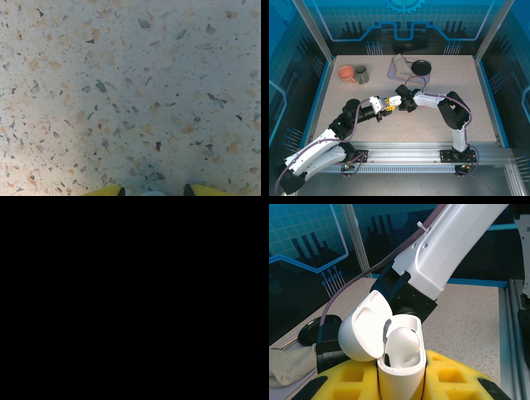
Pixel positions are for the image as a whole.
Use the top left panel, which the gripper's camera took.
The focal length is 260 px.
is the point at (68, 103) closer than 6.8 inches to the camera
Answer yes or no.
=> yes
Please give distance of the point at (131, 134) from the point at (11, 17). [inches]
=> about 2.4 inches
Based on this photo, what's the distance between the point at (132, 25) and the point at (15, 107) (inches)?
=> about 2.2 inches
